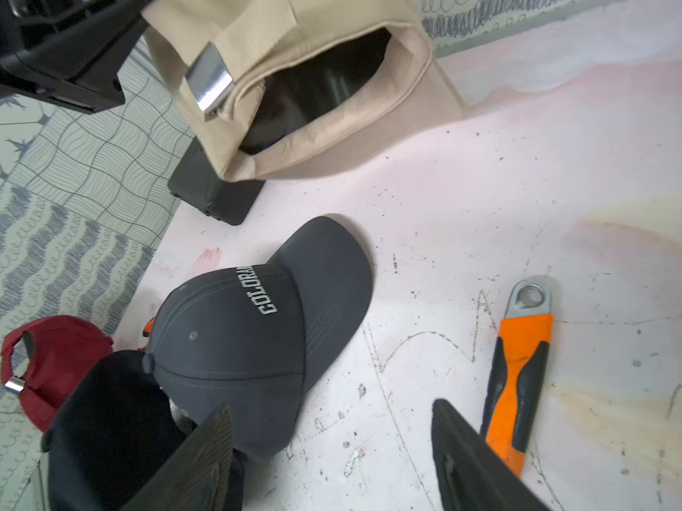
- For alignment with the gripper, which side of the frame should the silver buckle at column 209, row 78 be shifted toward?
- Right.
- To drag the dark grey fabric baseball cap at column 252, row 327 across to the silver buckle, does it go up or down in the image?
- Up.
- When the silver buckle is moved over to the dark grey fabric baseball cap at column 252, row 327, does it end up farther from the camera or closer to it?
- Farther.
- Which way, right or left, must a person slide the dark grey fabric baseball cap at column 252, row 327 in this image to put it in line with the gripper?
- Right.
